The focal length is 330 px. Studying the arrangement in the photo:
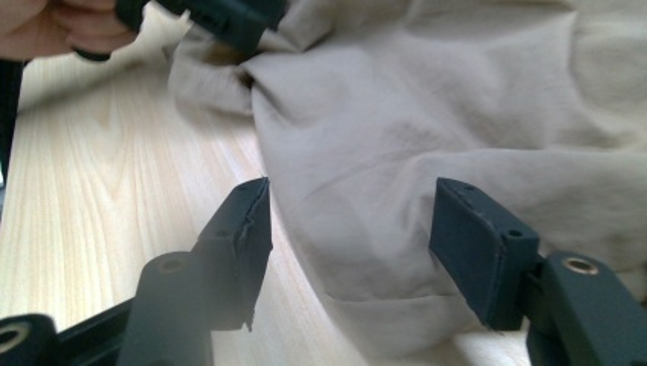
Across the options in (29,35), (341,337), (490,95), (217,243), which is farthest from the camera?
(29,35)

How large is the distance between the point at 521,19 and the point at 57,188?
293 millimetres

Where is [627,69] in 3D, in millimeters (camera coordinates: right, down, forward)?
(134, -50, 145)

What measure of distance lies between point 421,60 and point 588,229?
0.13 meters

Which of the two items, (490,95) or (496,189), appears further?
(490,95)

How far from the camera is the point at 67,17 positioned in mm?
211

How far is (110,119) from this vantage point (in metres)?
0.24

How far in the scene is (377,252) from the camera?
11.8cm

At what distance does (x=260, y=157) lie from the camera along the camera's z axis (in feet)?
0.61

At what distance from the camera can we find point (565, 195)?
103 mm

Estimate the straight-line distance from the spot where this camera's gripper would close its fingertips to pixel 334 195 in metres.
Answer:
0.05

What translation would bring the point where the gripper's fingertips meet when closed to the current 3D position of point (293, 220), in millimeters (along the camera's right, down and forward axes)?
(-22, 11, 41)

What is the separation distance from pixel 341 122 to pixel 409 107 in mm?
38

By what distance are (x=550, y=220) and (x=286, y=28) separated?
18.9 centimetres

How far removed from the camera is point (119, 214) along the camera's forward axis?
186mm

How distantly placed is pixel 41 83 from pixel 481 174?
364mm

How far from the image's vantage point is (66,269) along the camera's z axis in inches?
6.78

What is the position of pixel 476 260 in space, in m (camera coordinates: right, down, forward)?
(0.037, 0.019, 0.079)

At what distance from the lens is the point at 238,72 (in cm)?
21.9

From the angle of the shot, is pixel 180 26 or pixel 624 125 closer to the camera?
pixel 624 125

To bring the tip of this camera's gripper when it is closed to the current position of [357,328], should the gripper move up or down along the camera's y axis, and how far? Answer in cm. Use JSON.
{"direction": "down", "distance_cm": 4.0}

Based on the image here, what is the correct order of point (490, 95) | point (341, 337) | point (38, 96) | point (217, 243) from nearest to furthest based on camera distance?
point (217, 243)
point (341, 337)
point (490, 95)
point (38, 96)

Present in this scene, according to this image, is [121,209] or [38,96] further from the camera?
[38,96]

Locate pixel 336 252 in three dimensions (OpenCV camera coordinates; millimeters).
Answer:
(5, 26, 125)

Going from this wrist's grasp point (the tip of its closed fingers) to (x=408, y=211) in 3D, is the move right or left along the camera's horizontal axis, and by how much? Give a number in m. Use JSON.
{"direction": "right", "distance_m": 0.025}

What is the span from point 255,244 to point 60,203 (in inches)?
7.27

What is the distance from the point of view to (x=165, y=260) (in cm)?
6.8
